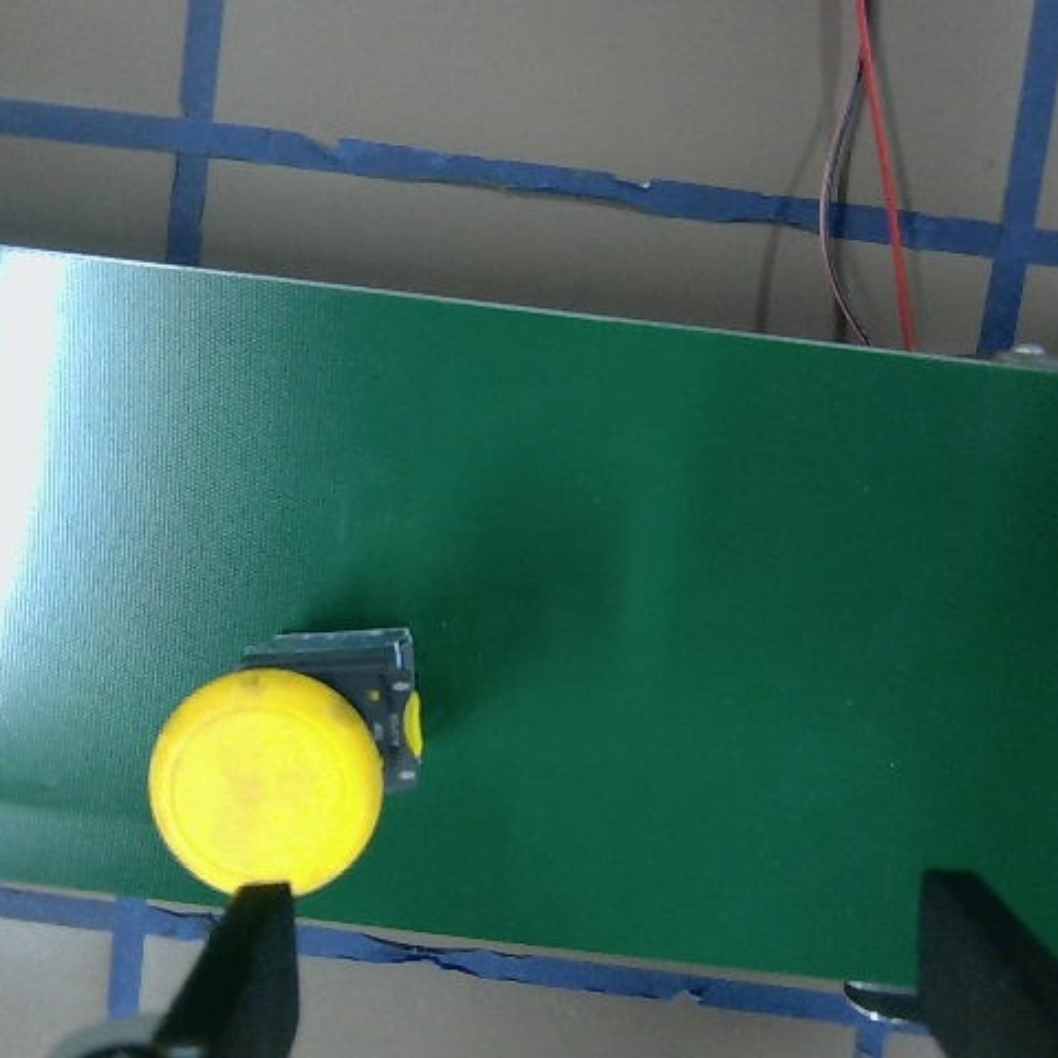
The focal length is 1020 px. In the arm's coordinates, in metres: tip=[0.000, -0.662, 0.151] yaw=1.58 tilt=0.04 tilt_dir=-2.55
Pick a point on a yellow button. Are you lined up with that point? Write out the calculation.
Yellow button: pixel (267, 785)
Going straight down, the gripper lands at: (584, 756)
Offset right in the picture ≈ -0.060 m
Offset up in the picture ≈ 0.012 m (measured parallel to the ground, though from here the point appears below the landing spot)
Picture right, in the arm's axes = (cos(yaw), sin(yaw)) = (cos(1.58), sin(1.58)) = (-0.009, 1.000)
Picture up, in the arm's axes = (-sin(yaw), cos(yaw)) = (-1.000, -0.009)
Move = offset right × picture right + offset up × picture up = -0.060 × (-0.009, 1.000) + 0.012 × (-1.000, -0.009) = (-0.011, -0.060) m
New position = tip + move = (0.000, -0.662) + (-0.011, -0.060) = (-0.011, -0.722) m
Distance to move = √((-0.011)² + (-0.060)²) = 0.061 m
Lined up (within 0.02 m)? 0.061 ≥ 0.02, so no
